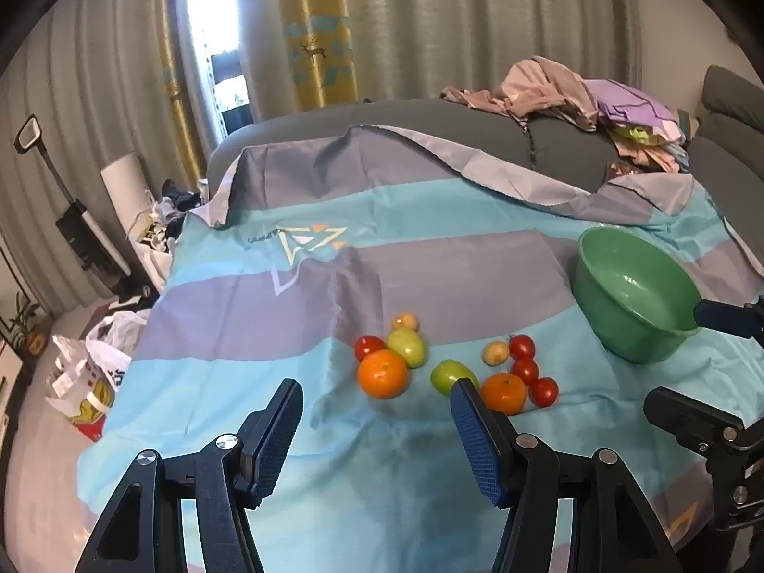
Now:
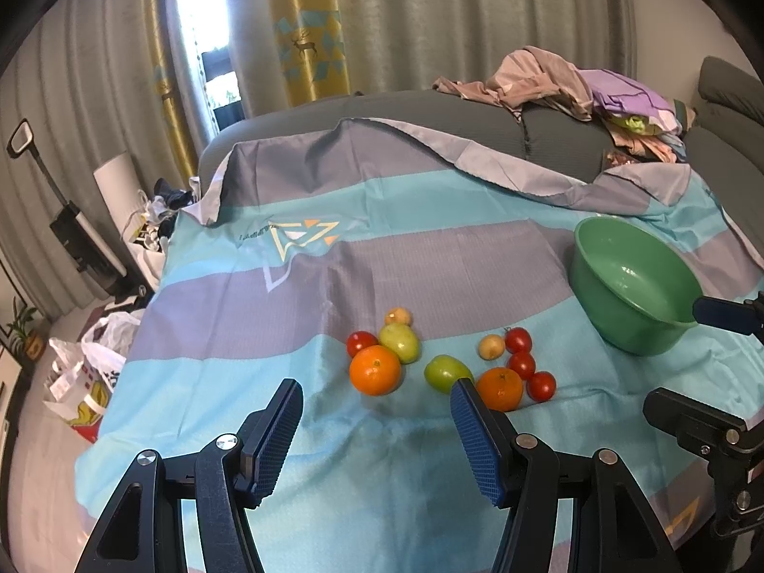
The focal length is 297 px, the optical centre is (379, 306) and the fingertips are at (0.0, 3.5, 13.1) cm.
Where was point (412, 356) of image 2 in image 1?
[419, 360]
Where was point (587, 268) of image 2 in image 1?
[590, 277]
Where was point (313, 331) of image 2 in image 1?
[321, 335]
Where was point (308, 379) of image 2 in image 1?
[317, 381]
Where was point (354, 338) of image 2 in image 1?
[362, 342]
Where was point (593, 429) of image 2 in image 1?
[594, 432]
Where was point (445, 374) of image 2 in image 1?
[450, 378]
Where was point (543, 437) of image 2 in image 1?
[543, 437]
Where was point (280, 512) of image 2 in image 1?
[288, 510]
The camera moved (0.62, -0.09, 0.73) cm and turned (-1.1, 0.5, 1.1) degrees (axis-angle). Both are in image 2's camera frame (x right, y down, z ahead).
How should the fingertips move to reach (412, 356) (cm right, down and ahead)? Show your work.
Match in image 1: (419, 360)
Lens distortion: small
Without the rotation = (419, 360) rotated by (1.1, -0.5, -1.1) degrees = (417, 353)
Shift in x = 417 - 412 = 5 px, too small to triangulate
Estimated depth ≈ 27.7 cm
Right of the camera = (x - centre x) × depth / focal length = (412 - 379) × 27.7 / 297 = 3.1 cm
Down from the camera = (y - centre y) × depth / focal length = (356 - 306) × 27.7 / 297 = 4.7 cm
Offset = (right, down, depth) - fingertips = (3.1, 4.7, 27.7) - (0.0, 3.5, 13.1) = (3.1, 1.2, 14.6) cm
If I closed now, would that point be between the fingertips? no
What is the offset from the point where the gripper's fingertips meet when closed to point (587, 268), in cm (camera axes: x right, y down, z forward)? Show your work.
Match in image 1: (590, 277)
Lens distortion: too large to triangulate
Estimated depth ≈ 25.2 cm
Right of the camera ≈ 21.7 cm
Down from the camera ≈ -4.0 cm
Offset = (right, down, depth) - fingertips = (21.7, -4.0, 25.2) - (0.0, 3.5, 13.1) = (21.7, -7.5, 12.1) cm
If I closed now, would that point be between the fingertips? no
